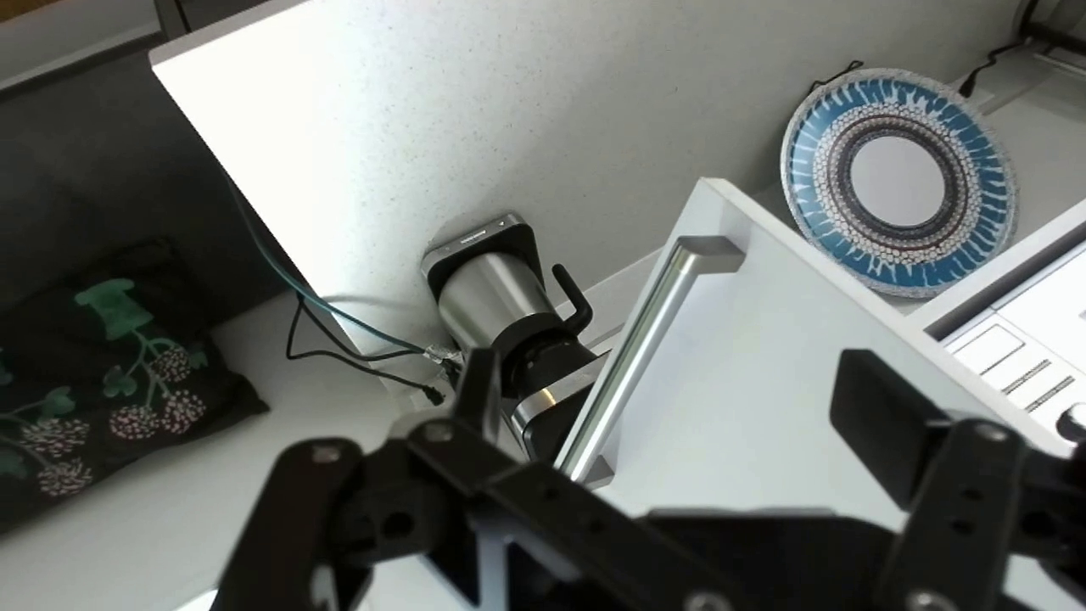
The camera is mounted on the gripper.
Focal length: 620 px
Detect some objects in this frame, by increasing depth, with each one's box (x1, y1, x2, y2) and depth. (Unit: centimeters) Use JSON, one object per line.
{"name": "white cabinet door", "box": [600, 180, 1075, 609], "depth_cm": 30.3}
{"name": "black silver coffee grinder", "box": [422, 213, 605, 462], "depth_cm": 89.1}
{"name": "black floral cushion", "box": [0, 241, 267, 532], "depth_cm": 100.7}
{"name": "blue patterned round plate", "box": [781, 69, 1017, 298], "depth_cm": 108.9}

